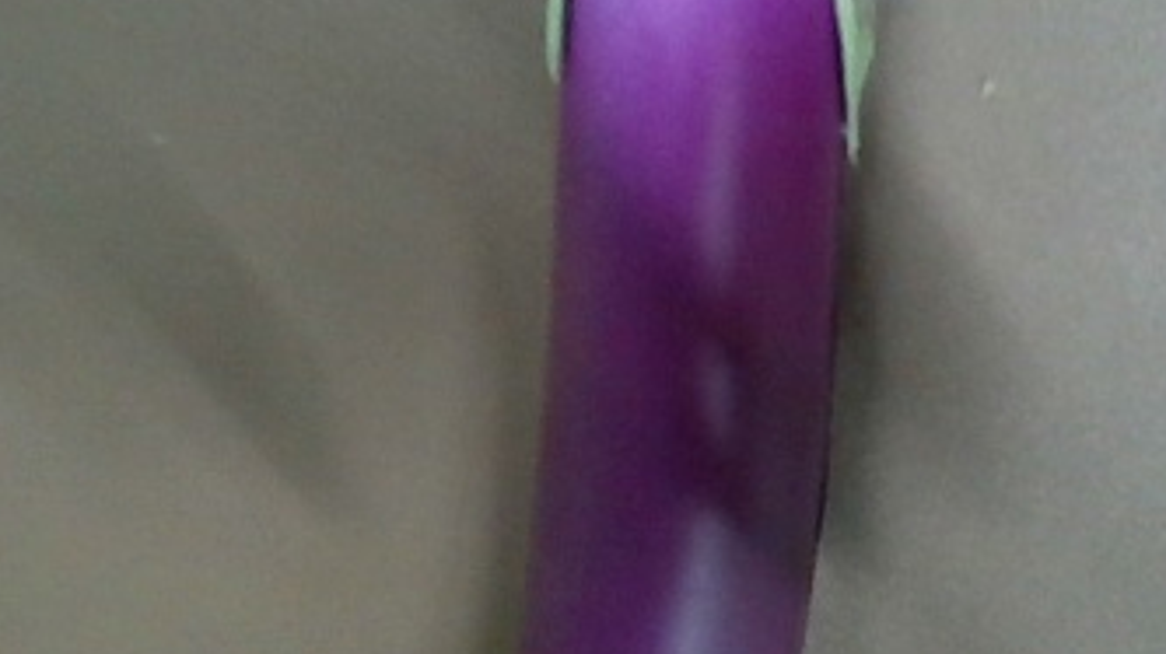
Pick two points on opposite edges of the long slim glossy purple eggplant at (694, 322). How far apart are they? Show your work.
Physical size: about 3.3 cm
Opposite edges: (552, 305), (834, 339)
Size in the image = sqrt((834 - 552)^2 + (339 - 305)^2) = 284 px
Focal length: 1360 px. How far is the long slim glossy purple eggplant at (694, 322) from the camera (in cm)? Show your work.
Depth = focal length * physical size / size in the image = 1360 * 3.3 / 284 = 15.8 cm
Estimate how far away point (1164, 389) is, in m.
0.186
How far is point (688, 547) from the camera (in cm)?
15.8
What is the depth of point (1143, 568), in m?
0.194
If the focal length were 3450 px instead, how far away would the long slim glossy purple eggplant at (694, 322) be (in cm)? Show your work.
Depth = focal length * physical size / size in the image = 3450 * 3.3 / 284 = 40.1 cm
